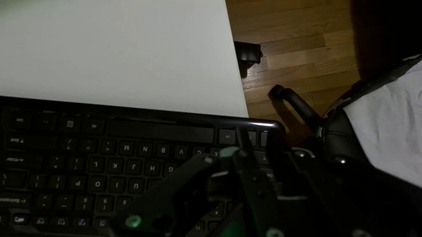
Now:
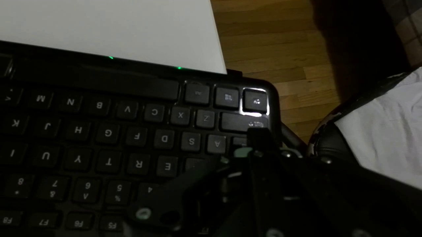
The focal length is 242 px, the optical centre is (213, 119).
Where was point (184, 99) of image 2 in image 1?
[218, 142]
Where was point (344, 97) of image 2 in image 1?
[362, 66]
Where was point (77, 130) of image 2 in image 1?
[151, 168]
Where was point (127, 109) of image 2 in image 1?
[181, 151]
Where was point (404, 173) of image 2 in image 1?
[401, 153]
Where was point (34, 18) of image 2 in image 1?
[108, 81]
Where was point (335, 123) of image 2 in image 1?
[344, 108]
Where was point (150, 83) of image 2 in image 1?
[194, 131]
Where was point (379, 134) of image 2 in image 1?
[383, 119]
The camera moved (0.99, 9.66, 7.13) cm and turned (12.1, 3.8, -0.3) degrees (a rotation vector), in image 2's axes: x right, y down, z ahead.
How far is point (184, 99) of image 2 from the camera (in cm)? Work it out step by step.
Match in image 1: (218, 142)
Lens distortion: small
With the camera's turn undone = (218, 142) rotated by (-12.1, -3.8, 0.3) degrees = (201, 195)
Shift in y = 195 - 99 = 96 px
Pixels from centre = 195 - 119 = 76 px
Depth = (focal length * move down - pixels from centre * move ahead) / shift = (242 * 9.66 - 76 * 7.13) / 96 = (2337.72 - 541.88) / 96 = 1795.84 / 96 = 18.7 cm
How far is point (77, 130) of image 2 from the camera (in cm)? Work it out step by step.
Match in image 1: (151, 168)
Lens distortion: small
With the camera's turn undone = (151, 168) rotated by (-12.1, -3.8, 0.3) degrees = (128, 226)
Shift in y = 226 - 130 = 96 px
Pixels from centre = 226 - 119 = 107 px
Depth = (focal length * move down - pixels from centre * move ahead) / shift = (242 * 9.66 - 107 * 7.13) / 96 = (2337.72 - 762.91) / 96 = 1574.81 / 96 = 16.4 cm
